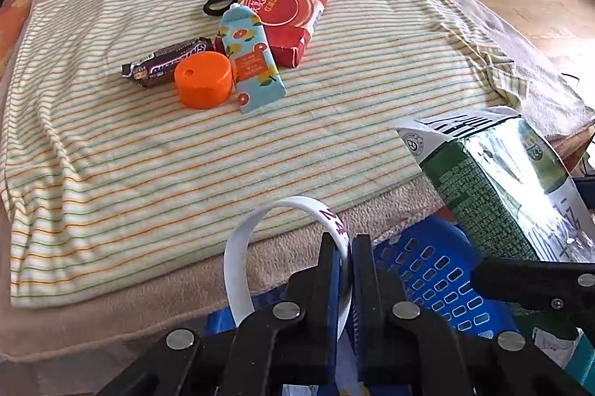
Work out which of the blue plastic basket at (x=430, y=277) and the orange lid at (x=203, y=79) is closer to the camera.
orange lid
From the camera's point of view, which is nearer: the striped blanket at (x=149, y=151) or the red tissue pack at (x=286, y=14)?
striped blanket
narrower than 5 cm, the patterned tube at (x=251, y=58)? Reply YES or NO.
YES.
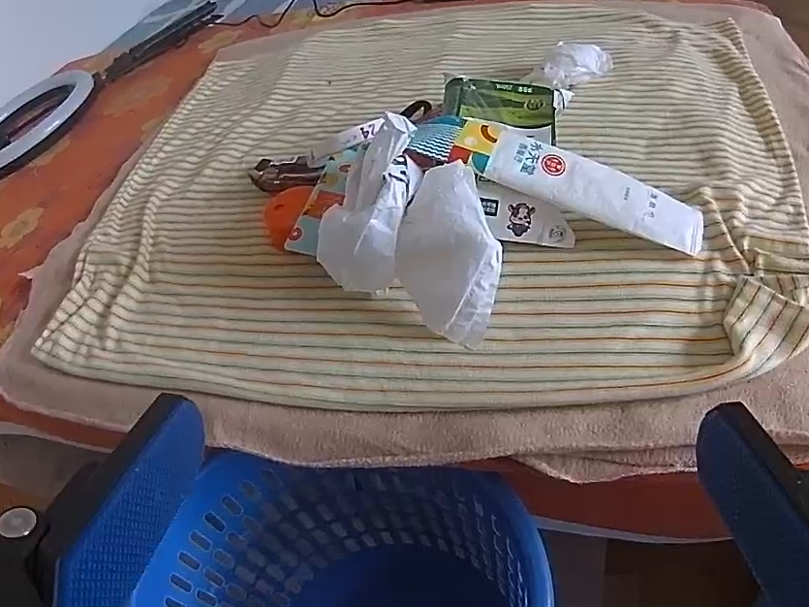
narrower than 2.5 cm, the crumpled white bag at (x=412, y=250)? Reply YES or NO.
NO.
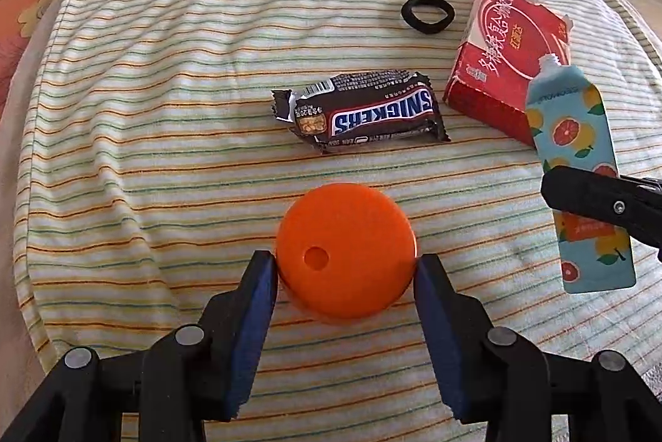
narrower than 7 cm, the orange round lid at (x=346, y=248)? Reply YES or NO.
YES.
